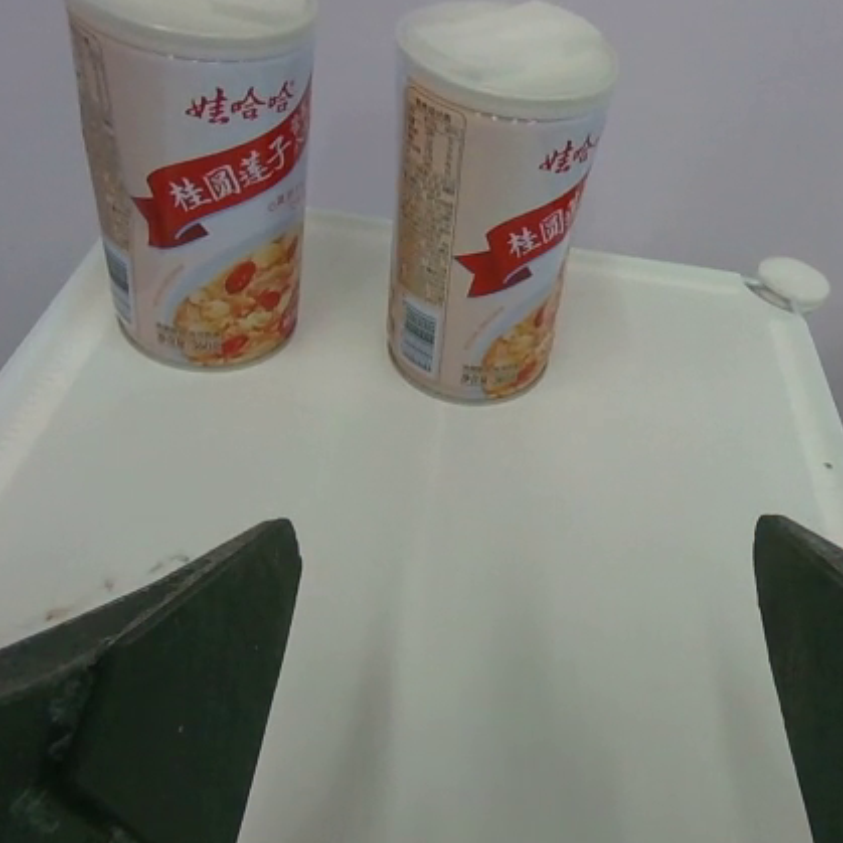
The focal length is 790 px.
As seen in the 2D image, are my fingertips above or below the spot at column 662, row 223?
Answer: Below
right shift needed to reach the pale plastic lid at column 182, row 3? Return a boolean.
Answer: False
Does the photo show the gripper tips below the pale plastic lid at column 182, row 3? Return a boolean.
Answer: True
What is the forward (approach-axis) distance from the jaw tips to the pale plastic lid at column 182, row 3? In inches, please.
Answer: 5 in
